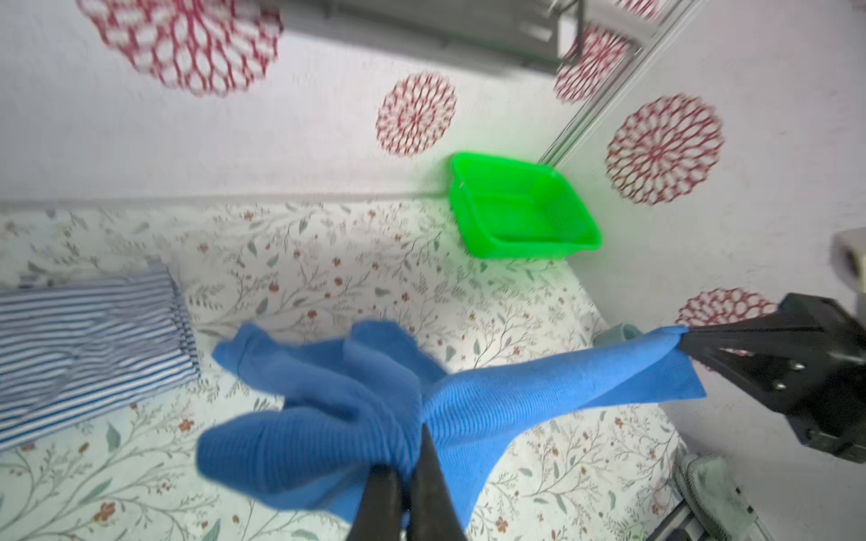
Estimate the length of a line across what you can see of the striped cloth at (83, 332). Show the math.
Physical span ≈ 15.6 cm
Edges: (73, 285), (101, 413)
Span in pixels = sqrt((101 - 73)^2 + (413 - 285)^2) = 131 px
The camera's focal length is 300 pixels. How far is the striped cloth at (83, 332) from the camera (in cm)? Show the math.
Distance from the camera = focal length * physical span / span in pixels = 300 * 15.6 / 131 = 35.7 cm
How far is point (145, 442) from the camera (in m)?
0.348
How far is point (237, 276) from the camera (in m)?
0.483
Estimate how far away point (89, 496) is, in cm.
31.2
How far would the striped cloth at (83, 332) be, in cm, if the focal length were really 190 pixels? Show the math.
Distance from the camera = focal length * physical span / span in pixels = 190 * 15.6 / 131 = 22.6 cm
